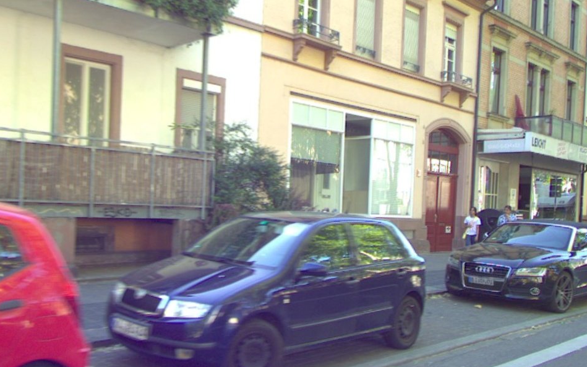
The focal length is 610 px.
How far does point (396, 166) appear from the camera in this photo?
731 inches

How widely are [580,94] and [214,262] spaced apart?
27.3m

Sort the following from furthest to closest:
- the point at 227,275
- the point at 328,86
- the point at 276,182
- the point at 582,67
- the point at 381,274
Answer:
the point at 582,67, the point at 328,86, the point at 276,182, the point at 381,274, the point at 227,275

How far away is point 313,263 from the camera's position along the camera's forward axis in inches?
260

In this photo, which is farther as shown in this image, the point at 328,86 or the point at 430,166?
the point at 430,166

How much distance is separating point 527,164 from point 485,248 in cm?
1630

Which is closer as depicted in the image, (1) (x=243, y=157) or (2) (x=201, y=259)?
(2) (x=201, y=259)

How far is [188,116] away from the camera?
1268 cm

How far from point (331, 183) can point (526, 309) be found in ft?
27.5

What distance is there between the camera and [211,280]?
5.21 m

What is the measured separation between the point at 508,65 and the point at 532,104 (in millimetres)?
3045

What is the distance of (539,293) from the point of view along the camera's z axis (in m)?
10.1

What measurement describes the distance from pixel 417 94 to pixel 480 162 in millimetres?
4446

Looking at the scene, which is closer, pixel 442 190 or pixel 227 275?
pixel 227 275

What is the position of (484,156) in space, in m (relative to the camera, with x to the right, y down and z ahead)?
(6.60, -0.89, 23.12)

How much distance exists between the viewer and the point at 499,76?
23892 millimetres

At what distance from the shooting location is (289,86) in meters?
14.9

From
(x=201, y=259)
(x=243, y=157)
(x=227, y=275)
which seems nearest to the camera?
(x=227, y=275)

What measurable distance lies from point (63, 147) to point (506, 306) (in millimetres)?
7290

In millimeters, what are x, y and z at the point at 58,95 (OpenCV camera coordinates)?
(-4096, -1495, 10320)

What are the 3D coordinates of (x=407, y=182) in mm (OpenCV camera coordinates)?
(3298, -15, 19007)

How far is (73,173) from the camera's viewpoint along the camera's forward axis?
8.96 metres

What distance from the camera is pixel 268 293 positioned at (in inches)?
210
